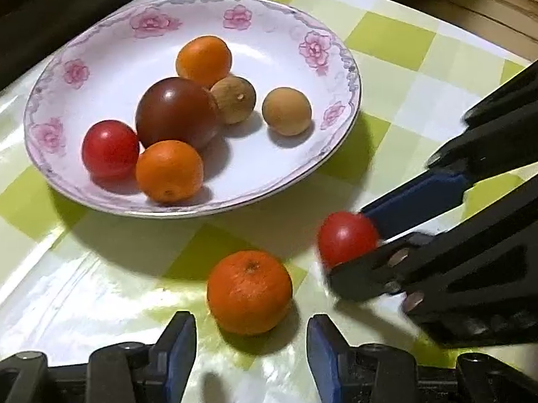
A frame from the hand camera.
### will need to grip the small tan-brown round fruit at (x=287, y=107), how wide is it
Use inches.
~1.0 in

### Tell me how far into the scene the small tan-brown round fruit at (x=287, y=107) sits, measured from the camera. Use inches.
~8.9 in

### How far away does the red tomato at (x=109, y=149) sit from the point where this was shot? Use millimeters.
~206 mm

